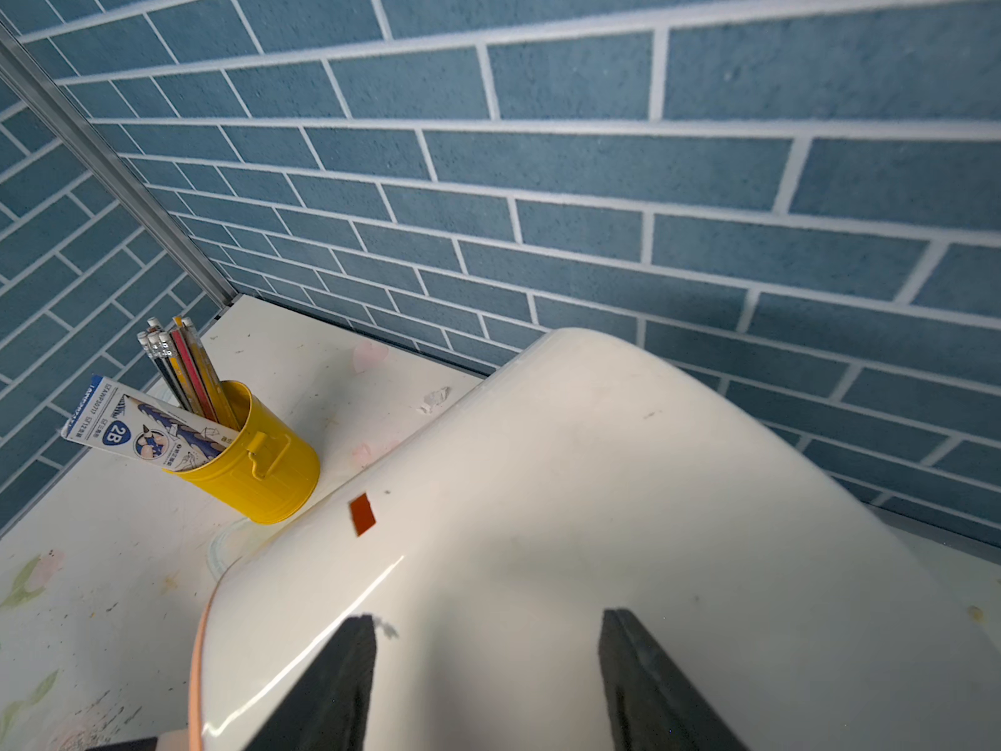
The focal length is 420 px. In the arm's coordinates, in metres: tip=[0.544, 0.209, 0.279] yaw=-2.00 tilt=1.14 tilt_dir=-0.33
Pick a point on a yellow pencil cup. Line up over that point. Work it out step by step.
Yellow pencil cup: at (260, 468)
Where the gripper would land: (492, 642)
Gap right in the picture: about -0.248 m
Gap up in the picture: about 0.165 m
Picture right, in the arm's axes = (cos(yaw), sin(yaw)) = (cos(-2.00), sin(-2.00)) = (-0.416, -0.909)
Picture up, in the arm's axes = (-sin(yaw), cos(yaw)) = (0.909, -0.416)
Move = gap right * picture right + gap up * picture up = -0.248 * (-0.416, -0.909) + 0.165 * (0.909, -0.416) = (0.253, 0.157) m
Goal = tip + move = (0.544, 0.209) + (0.253, 0.157) = (0.797, 0.366) m
Length of the move = sqrt(0.253^2 + 0.157^2) = 0.298 m
Already lined up (within 0.02 m)? 0.298 >= 0.02, so no
